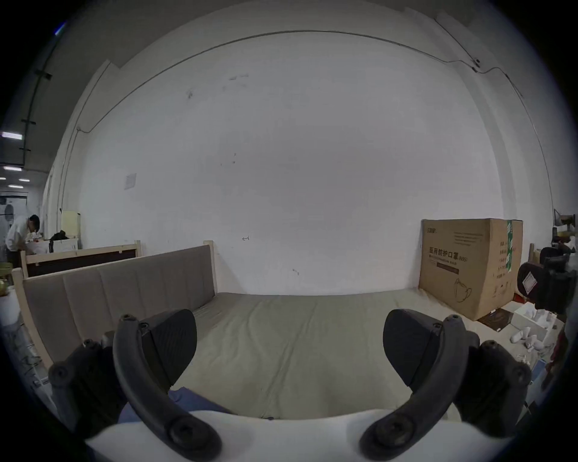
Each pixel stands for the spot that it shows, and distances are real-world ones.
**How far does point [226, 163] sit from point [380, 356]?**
roughly 1.423 meters

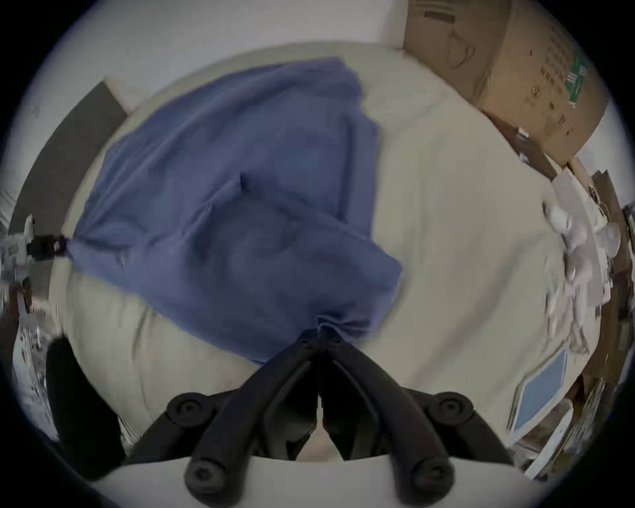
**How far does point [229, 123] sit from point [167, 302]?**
roughly 0.212 meters

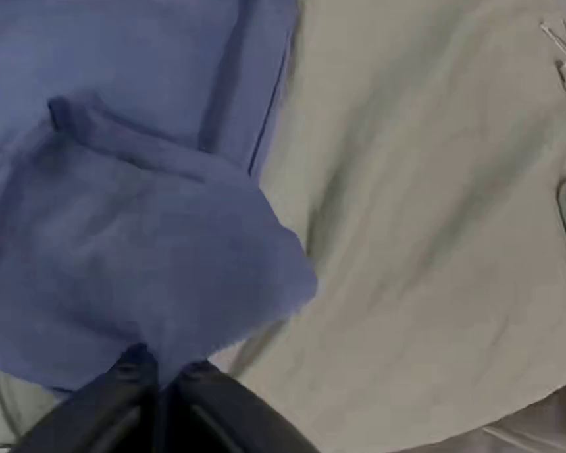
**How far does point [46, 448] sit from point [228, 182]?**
roughly 0.120 meters

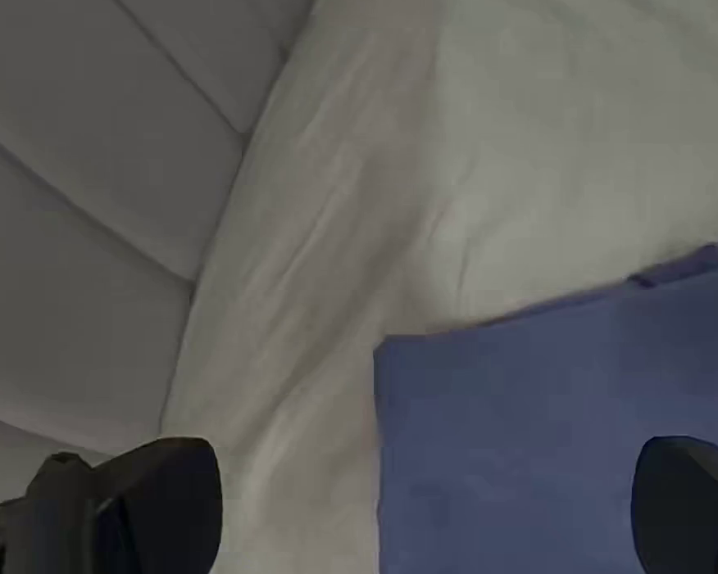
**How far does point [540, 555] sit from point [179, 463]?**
roughly 0.186 meters

